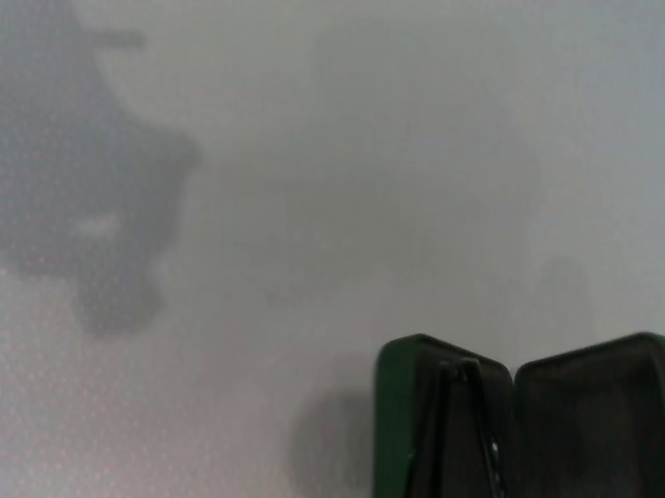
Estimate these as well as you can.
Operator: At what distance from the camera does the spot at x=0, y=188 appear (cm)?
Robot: roughly 19.3 centimetres
